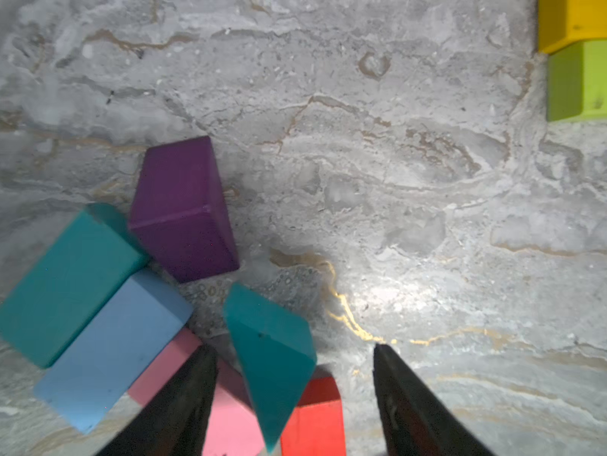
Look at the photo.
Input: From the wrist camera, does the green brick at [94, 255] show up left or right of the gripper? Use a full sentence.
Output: To reach the green brick at [94, 255], the hand has to go left.
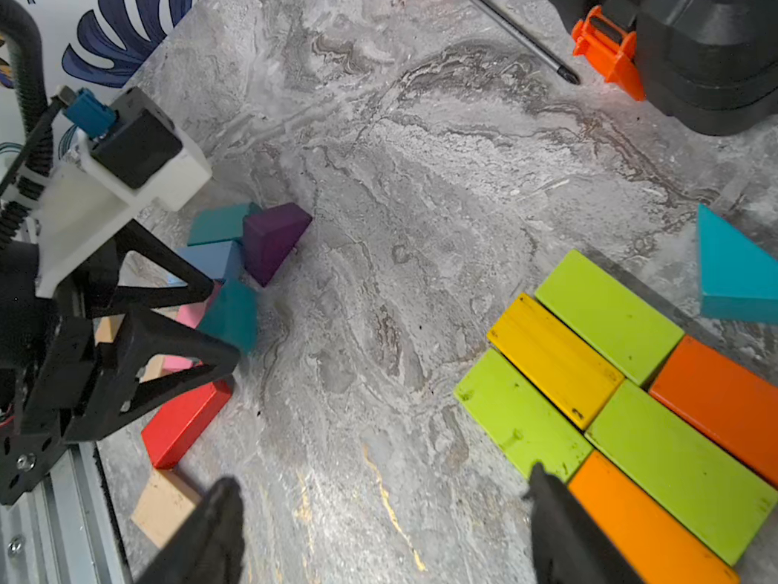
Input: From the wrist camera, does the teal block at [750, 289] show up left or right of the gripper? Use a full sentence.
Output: To reach the teal block at [750, 289], the hand has to go right.
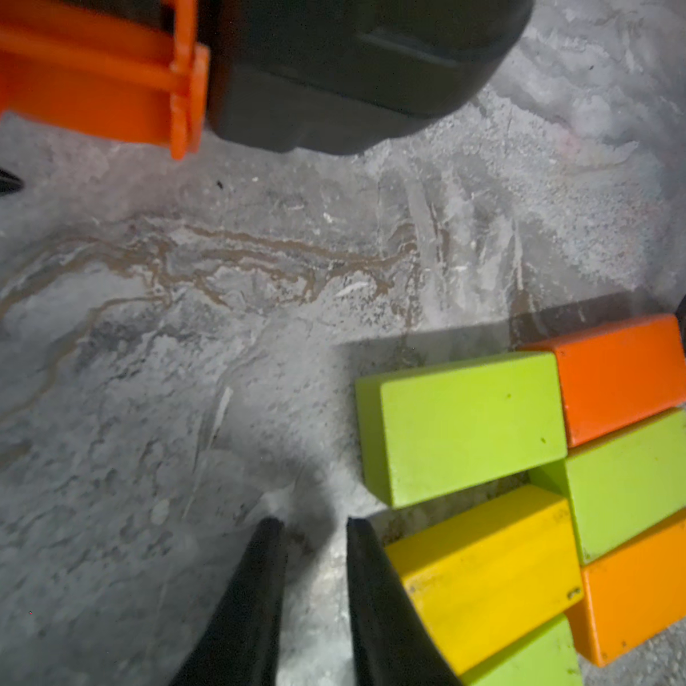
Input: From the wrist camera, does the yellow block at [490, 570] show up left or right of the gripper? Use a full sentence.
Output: To reach the yellow block at [490, 570], the hand has to go right.
